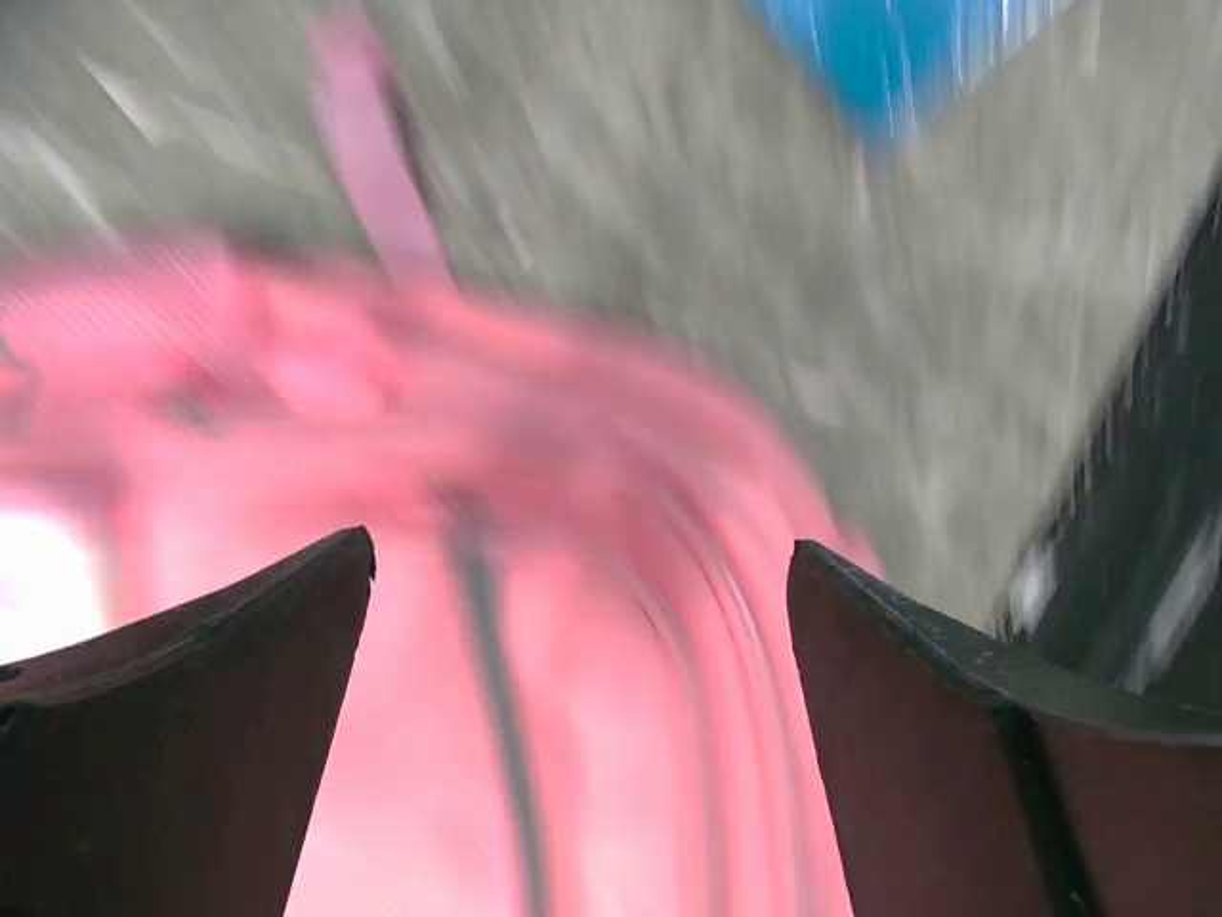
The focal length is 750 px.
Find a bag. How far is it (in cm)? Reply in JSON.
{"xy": [575, 736], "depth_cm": 32.3}
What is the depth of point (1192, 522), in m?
0.32
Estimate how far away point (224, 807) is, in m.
0.09
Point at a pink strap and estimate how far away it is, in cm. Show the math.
Position in the image: (354, 90)
Edges: (333, 162), (401, 142)
Size in the image = sqrt((401 - 333)^2 + (162 - 142)^2) = 71 px
True size: about 2.9 cm
Depth = focal length * true size / size in the image = 750 * 2.9 / 71 = 30.6 cm
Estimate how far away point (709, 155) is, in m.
0.31
